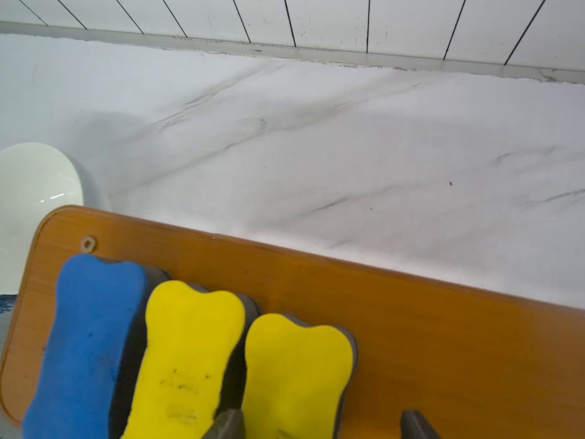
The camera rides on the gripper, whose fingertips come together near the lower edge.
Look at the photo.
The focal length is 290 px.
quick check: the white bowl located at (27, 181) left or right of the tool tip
left

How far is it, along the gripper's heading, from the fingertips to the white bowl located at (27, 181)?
23.9 cm

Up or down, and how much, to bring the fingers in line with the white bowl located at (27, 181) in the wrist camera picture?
2.0 cm up

